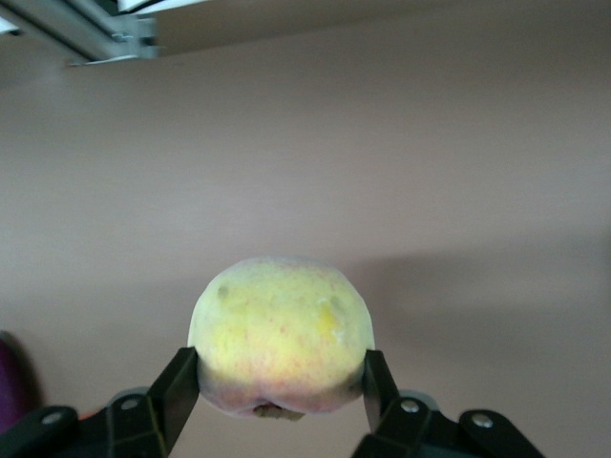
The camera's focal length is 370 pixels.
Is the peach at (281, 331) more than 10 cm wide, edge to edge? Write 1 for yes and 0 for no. 0
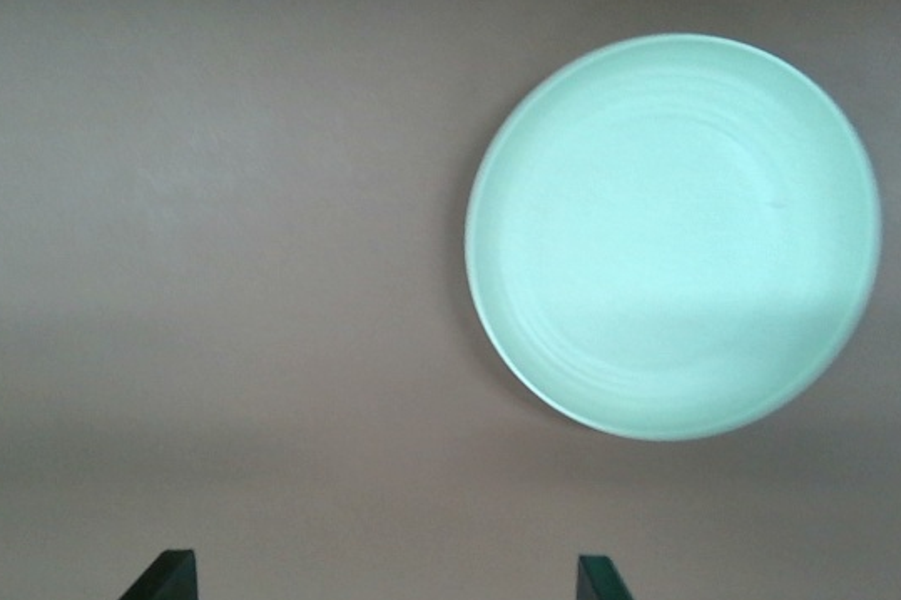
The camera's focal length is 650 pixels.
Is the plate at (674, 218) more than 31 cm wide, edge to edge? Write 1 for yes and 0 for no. 0
